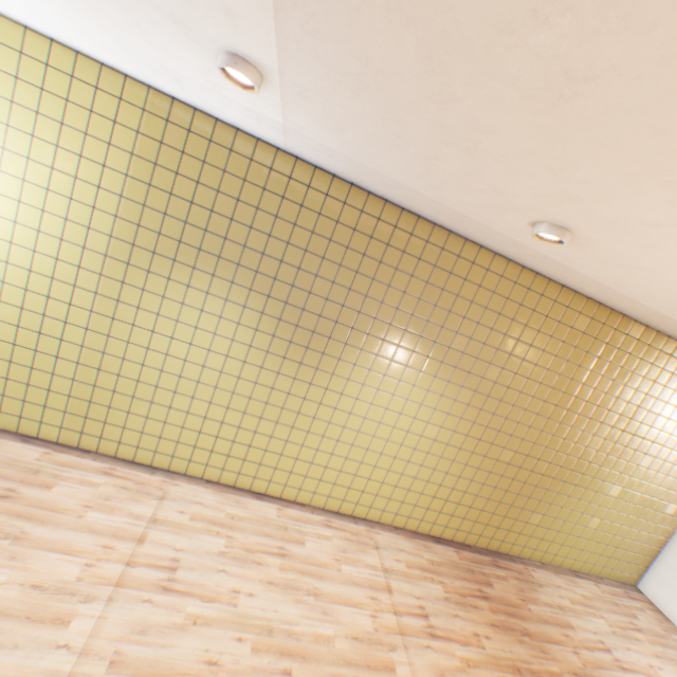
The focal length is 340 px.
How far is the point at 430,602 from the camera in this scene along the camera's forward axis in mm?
4332

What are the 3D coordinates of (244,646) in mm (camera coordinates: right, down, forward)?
(-850, 2800, 3074)

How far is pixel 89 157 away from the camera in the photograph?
362 centimetres

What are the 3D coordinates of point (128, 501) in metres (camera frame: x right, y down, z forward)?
(-2.47, 1.92, 3.99)

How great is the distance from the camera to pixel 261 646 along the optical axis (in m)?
3.13

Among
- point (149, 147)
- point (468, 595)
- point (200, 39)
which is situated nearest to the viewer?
point (200, 39)

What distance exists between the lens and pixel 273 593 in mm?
3637

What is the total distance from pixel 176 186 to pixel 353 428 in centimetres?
380

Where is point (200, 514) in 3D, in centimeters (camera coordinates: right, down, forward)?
(-172, 219, 421)

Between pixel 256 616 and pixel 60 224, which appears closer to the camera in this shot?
pixel 256 616

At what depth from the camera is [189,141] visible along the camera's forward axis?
371cm

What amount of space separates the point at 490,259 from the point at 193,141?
3.86 m

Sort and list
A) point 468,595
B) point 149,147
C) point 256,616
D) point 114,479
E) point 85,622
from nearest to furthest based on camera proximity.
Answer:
1. point 85,622
2. point 256,616
3. point 149,147
4. point 114,479
5. point 468,595

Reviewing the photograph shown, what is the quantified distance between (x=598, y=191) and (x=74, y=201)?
477 cm

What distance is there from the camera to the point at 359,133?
2.53 m

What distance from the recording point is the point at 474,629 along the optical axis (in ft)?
13.8

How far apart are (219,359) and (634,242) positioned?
4250mm

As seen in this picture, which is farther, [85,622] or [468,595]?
[468,595]

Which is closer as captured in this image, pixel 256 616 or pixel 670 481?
pixel 256 616

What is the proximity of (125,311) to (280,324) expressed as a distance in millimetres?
1850

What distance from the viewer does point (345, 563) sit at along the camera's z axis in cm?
439

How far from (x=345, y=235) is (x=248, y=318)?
1606 mm

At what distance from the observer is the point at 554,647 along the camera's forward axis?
4438mm
